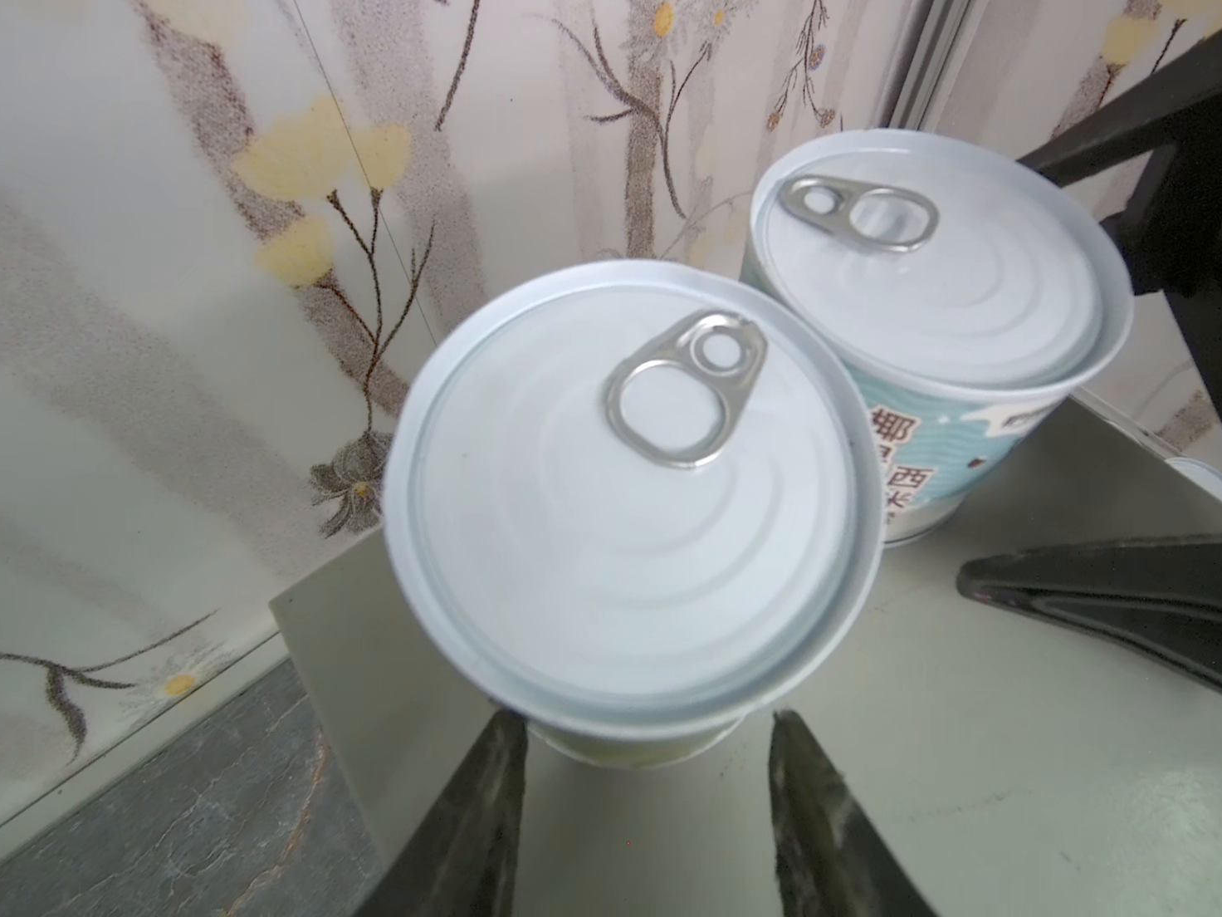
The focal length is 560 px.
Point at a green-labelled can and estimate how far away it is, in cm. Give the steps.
Location: (634, 524)
Edges: (448, 337), (824, 660)
Span in the image = sqrt((824 - 448)**2 + (660 - 337)**2) = 496 px
Physical span ~ 7.4 cm
Distance = focal length * physical span / span in the image = 560 * 7.4 / 496 = 8.4 cm
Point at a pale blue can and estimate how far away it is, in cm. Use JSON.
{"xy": [936, 283], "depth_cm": 11.1}
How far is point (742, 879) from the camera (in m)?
0.107
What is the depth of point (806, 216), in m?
0.119
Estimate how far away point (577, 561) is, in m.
0.078
